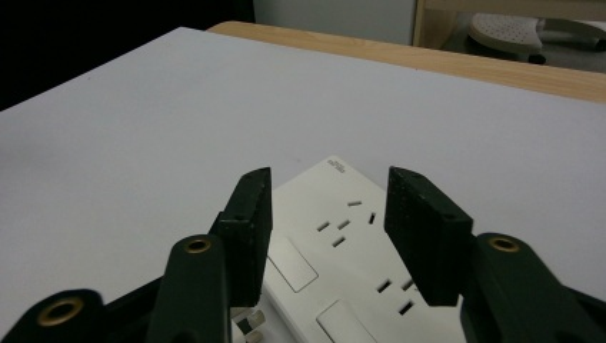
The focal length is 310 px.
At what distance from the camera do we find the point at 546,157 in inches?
8.50

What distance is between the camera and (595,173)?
0.660ft

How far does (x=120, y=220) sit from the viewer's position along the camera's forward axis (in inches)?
8.77

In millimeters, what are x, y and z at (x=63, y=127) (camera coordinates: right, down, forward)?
(-256, -46, 330)

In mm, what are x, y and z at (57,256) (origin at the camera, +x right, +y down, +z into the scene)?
(-163, 57, 206)

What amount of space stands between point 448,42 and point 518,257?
74.69 inches

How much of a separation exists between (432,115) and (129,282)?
257mm

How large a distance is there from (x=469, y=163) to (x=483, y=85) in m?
0.113

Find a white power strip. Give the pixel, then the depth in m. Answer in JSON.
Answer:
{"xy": [343, 250], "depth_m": 0.156}

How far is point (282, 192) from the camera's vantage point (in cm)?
19.0

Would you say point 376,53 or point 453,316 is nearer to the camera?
point 453,316

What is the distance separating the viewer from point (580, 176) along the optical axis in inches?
7.92

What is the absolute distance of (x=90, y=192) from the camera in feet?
0.817

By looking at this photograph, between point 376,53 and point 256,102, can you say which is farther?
point 376,53

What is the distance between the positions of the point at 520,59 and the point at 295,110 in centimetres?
161.7

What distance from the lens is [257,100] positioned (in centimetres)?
31.9

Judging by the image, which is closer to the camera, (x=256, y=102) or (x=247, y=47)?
(x=256, y=102)

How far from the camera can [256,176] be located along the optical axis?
10.3 cm
